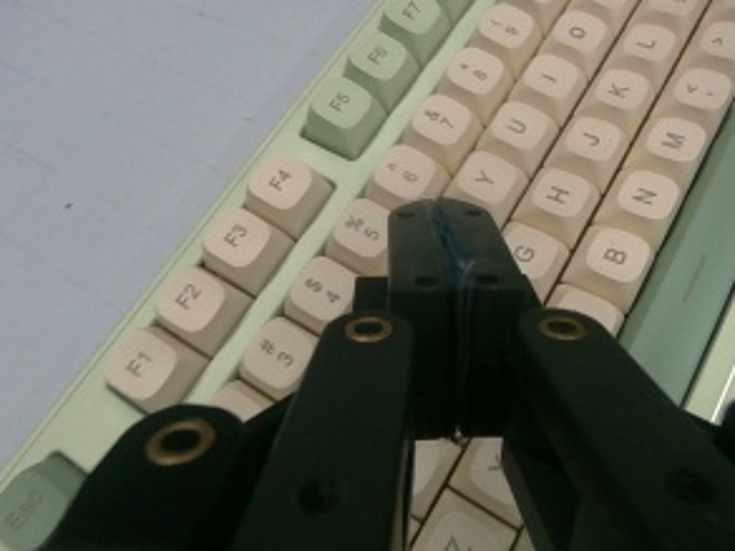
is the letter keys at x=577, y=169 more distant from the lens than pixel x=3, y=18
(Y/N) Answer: N
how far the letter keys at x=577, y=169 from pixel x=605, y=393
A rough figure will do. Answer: Around 4 inches
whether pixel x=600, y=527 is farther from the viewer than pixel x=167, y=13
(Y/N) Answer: N
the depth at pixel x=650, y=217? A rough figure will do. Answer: Around 5 inches
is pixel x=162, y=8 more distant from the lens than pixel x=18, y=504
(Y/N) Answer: Y
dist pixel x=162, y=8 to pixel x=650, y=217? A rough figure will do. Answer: Around 9 inches
